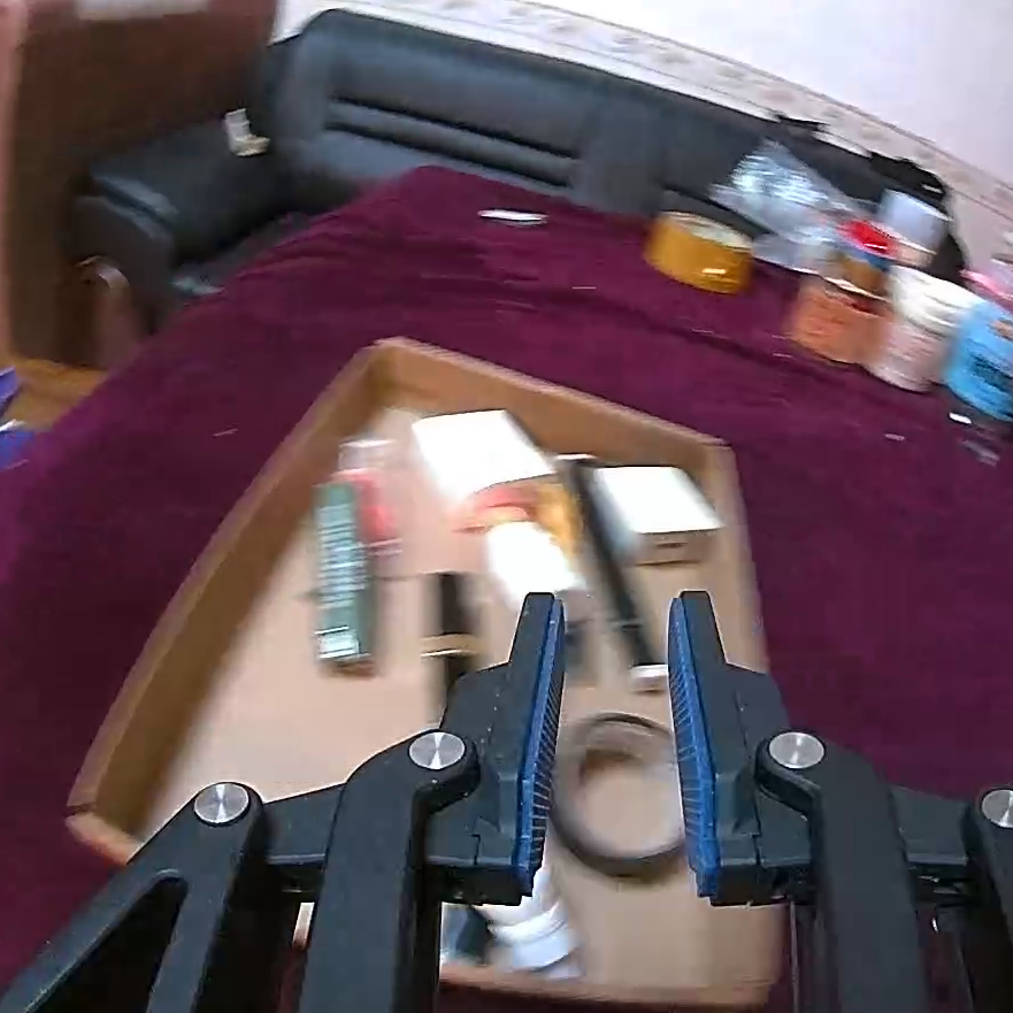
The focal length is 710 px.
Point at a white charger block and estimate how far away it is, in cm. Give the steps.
Location: (652, 508)
Opposite edges: (602, 517), (714, 511)
Size in pixels = sqrt((714 - 602)^2 + (517 - 511)^2) = 112 px
Actual size ≈ 5.8 cm
Depth = focal length * actual size / size in pixels = 710 * 5.8 / 112 = 36.8 cm
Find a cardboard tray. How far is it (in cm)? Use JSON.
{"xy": [224, 695], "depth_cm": 20.9}
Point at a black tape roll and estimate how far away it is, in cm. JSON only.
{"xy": [627, 736], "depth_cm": 25.4}
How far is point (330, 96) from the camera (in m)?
1.402
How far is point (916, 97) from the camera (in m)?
1.599
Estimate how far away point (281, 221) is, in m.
1.368
